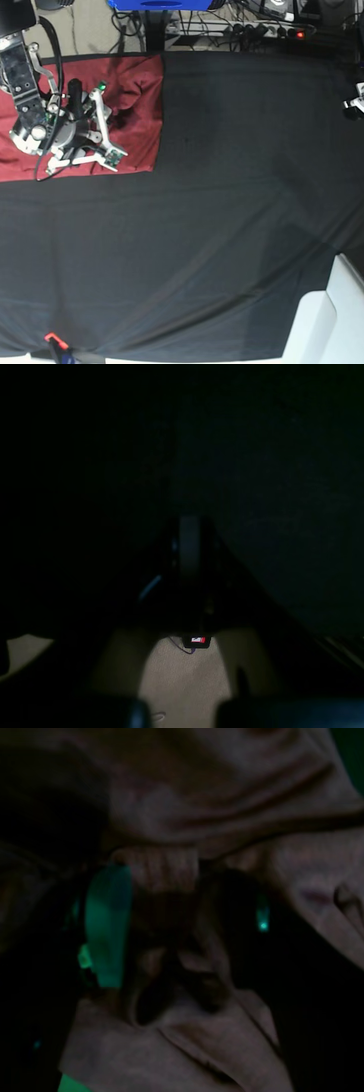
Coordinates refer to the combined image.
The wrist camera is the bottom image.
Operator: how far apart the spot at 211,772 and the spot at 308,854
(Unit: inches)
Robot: Approx. 2 inches.
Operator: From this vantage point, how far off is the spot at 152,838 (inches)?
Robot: Approx. 4 inches.
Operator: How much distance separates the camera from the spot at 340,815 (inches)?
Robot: Approx. 4 inches.
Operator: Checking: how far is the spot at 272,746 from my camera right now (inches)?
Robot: Approx. 4 inches.
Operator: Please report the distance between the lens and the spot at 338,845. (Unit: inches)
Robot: Approx. 4 inches.
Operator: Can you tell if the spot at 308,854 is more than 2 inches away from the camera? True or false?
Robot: True.
